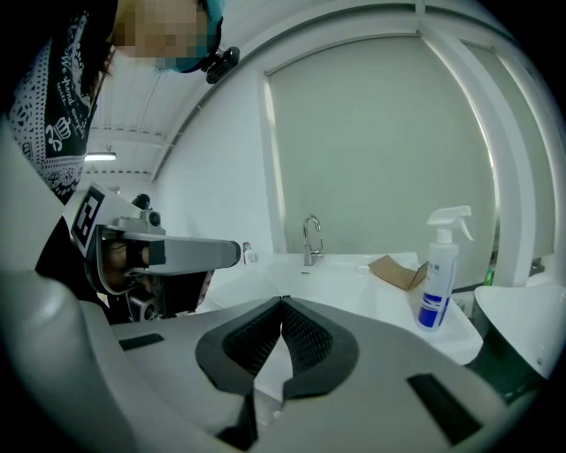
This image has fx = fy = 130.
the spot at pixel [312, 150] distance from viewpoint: 0.811 meters
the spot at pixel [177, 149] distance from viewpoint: 1.690 meters
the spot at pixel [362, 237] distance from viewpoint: 0.728 meters
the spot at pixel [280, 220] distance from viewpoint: 0.953 meters
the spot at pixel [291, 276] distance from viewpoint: 0.628 meters
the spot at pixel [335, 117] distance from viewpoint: 0.694 meters
